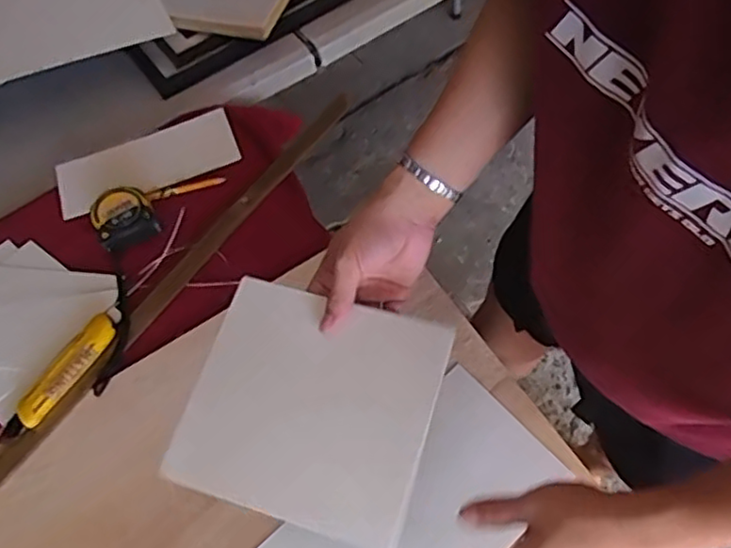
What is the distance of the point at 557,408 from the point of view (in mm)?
1356

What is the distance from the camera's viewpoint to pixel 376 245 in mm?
519

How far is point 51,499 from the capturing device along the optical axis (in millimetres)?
639

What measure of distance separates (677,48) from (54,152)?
0.838 m

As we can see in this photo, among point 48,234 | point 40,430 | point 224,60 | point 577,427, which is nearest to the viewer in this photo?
point 40,430

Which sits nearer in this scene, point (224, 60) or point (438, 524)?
point (438, 524)

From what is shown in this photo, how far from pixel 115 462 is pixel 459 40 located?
1705 millimetres

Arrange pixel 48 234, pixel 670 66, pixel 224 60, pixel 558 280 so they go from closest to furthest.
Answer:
pixel 670 66 < pixel 558 280 < pixel 48 234 < pixel 224 60

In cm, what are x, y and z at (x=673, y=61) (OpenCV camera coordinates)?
(13.6, -9.4, 27.5)

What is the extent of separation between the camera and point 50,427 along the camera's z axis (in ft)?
2.207

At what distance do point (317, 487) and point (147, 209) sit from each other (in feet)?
1.331

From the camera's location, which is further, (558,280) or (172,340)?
(172,340)

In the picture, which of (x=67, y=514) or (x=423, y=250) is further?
(x=67, y=514)

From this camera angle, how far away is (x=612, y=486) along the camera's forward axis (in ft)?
3.127

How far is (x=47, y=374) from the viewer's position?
0.680 metres

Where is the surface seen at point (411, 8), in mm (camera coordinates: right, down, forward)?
(72, -414, 997)

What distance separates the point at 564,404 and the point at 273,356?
38.38 inches

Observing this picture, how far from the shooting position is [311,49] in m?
0.948

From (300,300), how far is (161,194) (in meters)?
0.328

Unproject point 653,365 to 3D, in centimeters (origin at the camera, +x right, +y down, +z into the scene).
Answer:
(18.5, 5.9, 40.2)

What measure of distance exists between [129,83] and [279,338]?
0.533 m

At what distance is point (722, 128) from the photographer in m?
0.261

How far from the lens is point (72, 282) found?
0.749 meters
